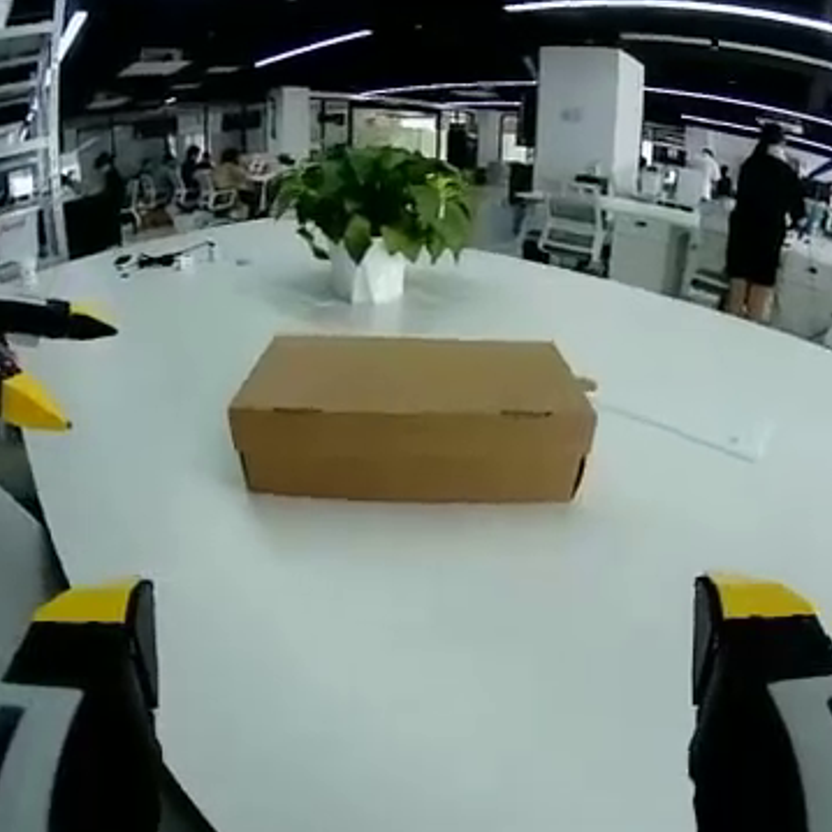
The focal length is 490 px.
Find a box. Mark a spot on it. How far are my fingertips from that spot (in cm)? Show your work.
Where the fingertips would meet: at (463, 570), depth ≈ 12.8 cm
Box: at (411, 422), depth ≈ 37.3 cm
Ahead = object depth - fingertip depth = 37.3 - 12.8 = 24.5 cm
Right of the fingertips ≈ -2.0 cm
Down from the fingertips ≈ -1.6 cm
Straight-line distance = √(ahead² + right² + down²) = √(24.5² + (-2.0)² + (-1.6)²) = 24.6 cm
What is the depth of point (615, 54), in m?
4.46
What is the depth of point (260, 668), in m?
0.26
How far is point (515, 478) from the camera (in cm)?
39.9
